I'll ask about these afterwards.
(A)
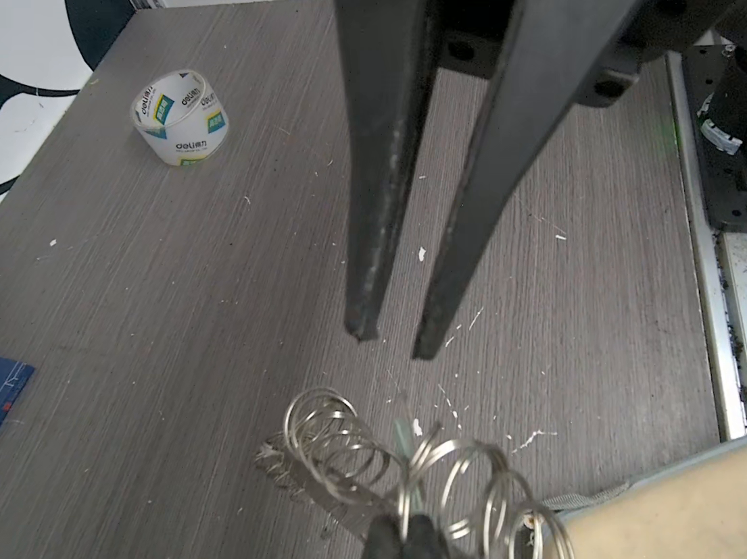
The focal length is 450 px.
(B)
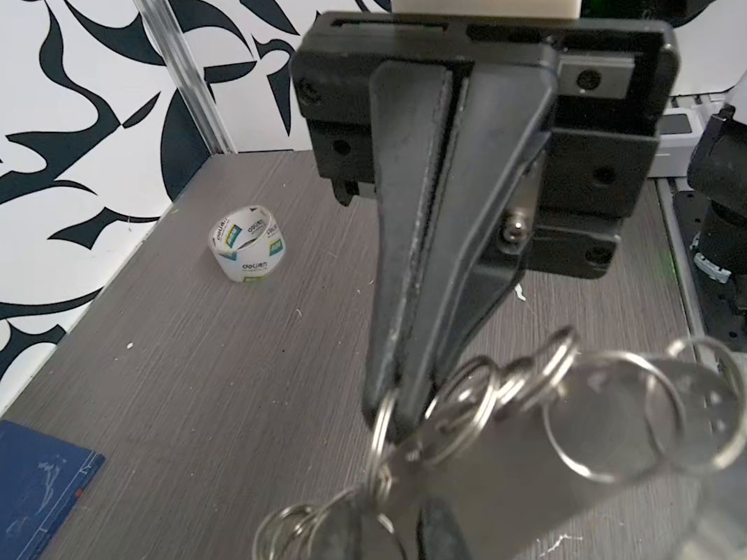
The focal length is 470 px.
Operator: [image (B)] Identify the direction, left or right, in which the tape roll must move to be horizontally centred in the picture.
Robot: right
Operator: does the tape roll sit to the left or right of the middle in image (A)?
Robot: left
